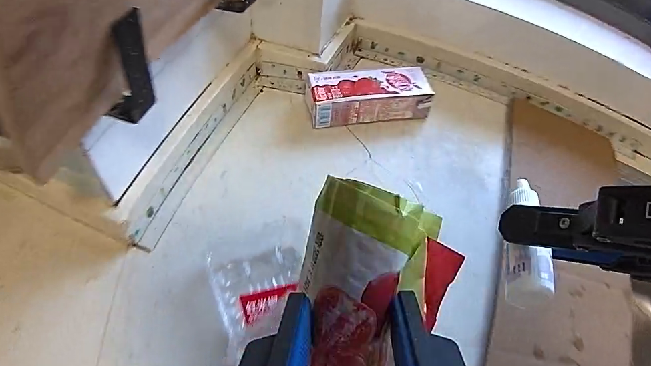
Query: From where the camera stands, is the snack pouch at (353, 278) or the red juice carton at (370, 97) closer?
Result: Looks like the snack pouch.
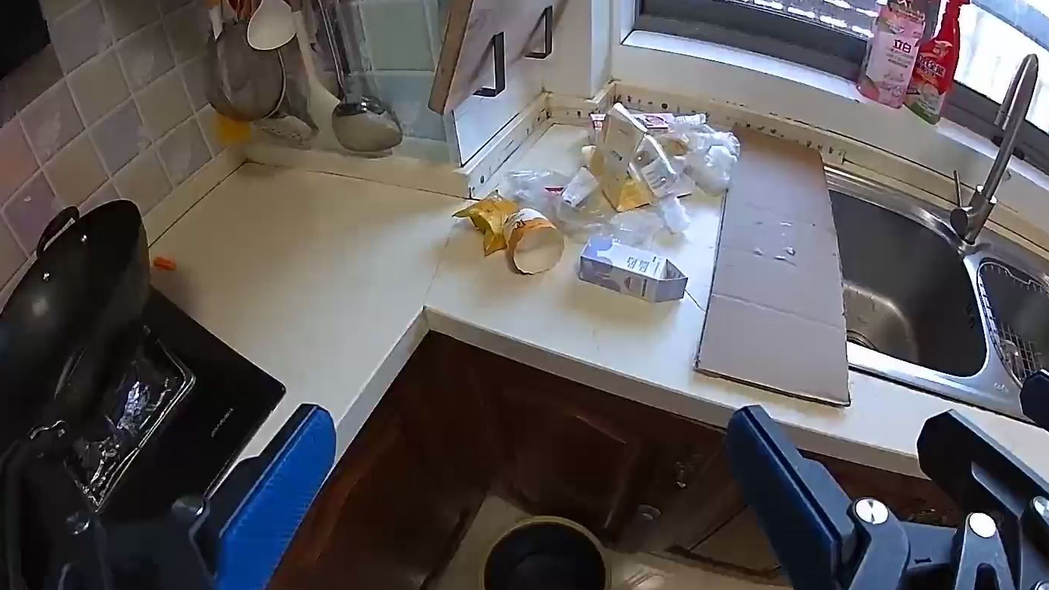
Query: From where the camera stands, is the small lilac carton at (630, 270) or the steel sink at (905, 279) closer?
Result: Looks like the small lilac carton.
